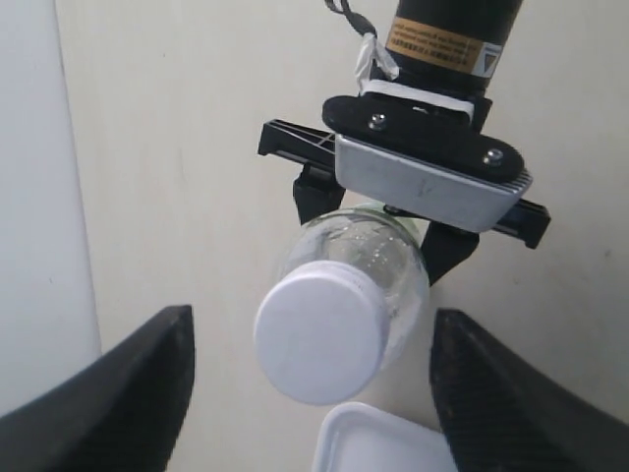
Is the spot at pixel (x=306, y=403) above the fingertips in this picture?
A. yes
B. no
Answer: B
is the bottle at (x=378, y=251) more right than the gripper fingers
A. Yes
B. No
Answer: A
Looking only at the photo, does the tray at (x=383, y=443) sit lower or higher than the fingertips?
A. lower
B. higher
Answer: A
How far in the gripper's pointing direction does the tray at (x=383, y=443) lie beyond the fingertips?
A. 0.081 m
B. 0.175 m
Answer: B
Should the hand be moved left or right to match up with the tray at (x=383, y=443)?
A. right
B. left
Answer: A
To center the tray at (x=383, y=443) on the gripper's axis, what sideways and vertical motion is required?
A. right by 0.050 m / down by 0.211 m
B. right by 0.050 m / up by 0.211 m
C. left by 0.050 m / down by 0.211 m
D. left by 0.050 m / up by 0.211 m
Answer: A
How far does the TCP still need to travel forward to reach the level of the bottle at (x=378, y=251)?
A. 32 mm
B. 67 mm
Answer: B
